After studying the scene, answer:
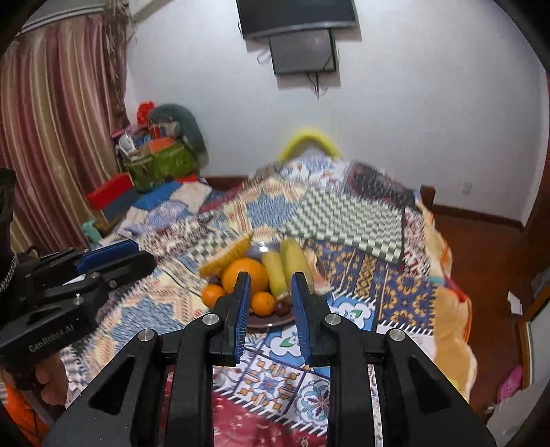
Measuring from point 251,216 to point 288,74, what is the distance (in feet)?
3.745

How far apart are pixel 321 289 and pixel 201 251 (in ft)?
0.815

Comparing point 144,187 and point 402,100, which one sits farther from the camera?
point 144,187

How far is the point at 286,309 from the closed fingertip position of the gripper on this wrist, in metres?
0.164

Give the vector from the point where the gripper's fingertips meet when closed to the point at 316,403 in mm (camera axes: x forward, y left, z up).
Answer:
(43, -52, -158)

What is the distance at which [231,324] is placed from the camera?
0.252 feet

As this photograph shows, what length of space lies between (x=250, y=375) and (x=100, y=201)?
3.766 feet

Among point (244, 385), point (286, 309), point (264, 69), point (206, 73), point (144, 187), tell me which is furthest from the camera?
point (144, 187)

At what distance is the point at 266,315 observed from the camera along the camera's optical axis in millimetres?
274

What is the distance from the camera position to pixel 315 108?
47.61 inches

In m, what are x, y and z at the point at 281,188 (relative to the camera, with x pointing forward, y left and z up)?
(0.582, -0.035, 0.110)

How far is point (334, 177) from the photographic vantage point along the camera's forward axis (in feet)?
1.907

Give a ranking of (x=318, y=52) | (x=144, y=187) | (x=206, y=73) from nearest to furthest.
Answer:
(x=318, y=52) → (x=206, y=73) → (x=144, y=187)

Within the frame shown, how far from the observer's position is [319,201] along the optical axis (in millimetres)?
534

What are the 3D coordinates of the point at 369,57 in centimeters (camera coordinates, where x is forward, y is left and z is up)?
(86.0, -59.9, 101.8)

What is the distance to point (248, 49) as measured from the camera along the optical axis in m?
1.065

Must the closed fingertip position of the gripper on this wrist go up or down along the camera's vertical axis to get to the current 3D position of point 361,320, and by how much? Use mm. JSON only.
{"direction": "down", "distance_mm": 91}

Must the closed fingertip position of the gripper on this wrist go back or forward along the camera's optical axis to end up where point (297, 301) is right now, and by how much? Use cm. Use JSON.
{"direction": "back", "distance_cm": 3.2}

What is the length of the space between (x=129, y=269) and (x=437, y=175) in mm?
1685

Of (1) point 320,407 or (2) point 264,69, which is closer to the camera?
(1) point 320,407

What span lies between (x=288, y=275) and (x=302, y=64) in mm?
1271

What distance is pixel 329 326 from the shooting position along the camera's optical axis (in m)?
0.074

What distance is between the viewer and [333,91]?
3.587 ft

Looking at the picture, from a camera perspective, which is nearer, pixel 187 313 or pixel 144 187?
pixel 187 313

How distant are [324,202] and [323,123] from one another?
983 mm

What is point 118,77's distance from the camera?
1.252m

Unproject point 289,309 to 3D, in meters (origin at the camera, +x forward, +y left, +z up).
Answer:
(0.277, -0.028, -0.112)
